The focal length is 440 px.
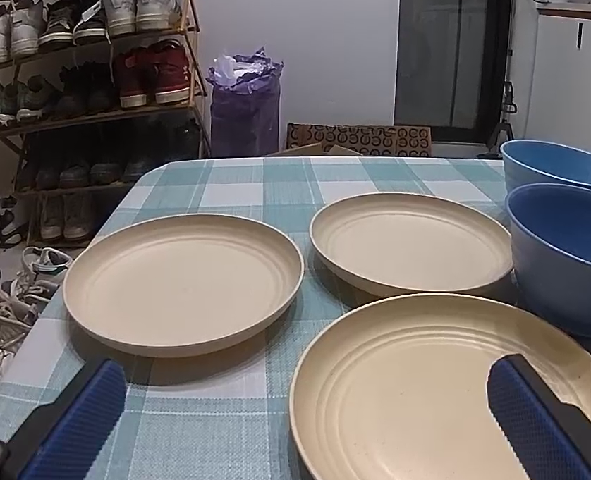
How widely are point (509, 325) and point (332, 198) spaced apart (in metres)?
0.30

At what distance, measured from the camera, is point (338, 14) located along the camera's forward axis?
4.075ft

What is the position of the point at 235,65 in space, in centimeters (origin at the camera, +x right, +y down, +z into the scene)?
(-16.7, -48.1, 112.6)

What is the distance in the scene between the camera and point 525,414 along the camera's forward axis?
8.7cm

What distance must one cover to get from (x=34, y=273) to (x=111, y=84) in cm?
57.1

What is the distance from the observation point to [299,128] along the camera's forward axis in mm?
1378

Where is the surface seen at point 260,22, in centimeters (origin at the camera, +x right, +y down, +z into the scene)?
(-11.4, -68.6, 124.4)

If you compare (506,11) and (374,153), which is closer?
(374,153)

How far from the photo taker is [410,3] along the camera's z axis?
1.80 metres

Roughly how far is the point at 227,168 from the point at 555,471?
1.987 feet

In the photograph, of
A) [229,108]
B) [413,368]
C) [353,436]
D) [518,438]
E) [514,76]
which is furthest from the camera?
[514,76]

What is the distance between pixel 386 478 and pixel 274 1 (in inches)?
52.93

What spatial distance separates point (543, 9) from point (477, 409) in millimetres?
2265

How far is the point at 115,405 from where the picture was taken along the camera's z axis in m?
0.10

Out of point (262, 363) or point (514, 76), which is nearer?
point (262, 363)

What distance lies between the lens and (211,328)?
1.020 ft

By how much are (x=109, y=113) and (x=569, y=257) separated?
1176 mm

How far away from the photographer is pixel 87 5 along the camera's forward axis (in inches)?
39.50

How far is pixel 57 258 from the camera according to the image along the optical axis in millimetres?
1001

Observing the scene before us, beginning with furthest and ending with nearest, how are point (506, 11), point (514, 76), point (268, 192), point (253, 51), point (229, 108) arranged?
point (514, 76) > point (506, 11) > point (253, 51) > point (229, 108) > point (268, 192)

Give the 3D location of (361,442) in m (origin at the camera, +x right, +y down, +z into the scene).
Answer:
(0.035, 0.110, 0.215)

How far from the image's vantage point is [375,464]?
20.2 centimetres

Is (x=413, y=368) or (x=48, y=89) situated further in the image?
(x=48, y=89)
